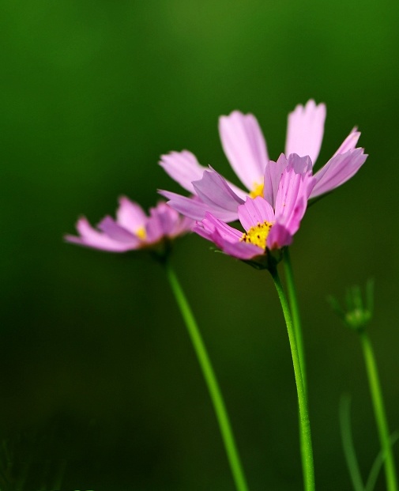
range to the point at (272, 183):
13.1 in
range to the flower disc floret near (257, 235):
13.1 in
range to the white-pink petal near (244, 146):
17.6 in
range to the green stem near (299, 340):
13.4 in
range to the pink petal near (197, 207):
13.5 in
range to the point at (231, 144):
17.5 in
